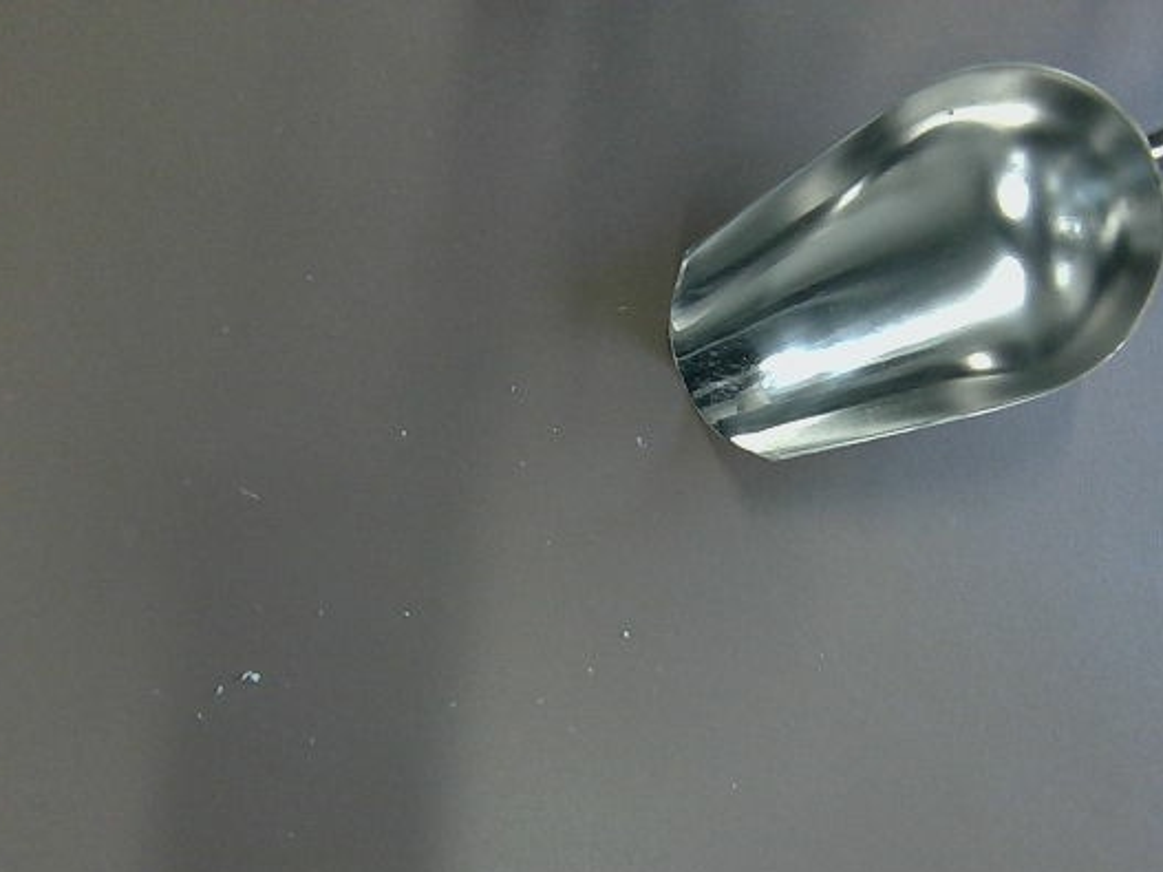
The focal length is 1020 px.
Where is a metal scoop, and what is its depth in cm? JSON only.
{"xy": [925, 252], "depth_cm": 31.0}
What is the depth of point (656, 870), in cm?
33.7
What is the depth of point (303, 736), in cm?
32.7
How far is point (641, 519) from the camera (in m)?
0.333
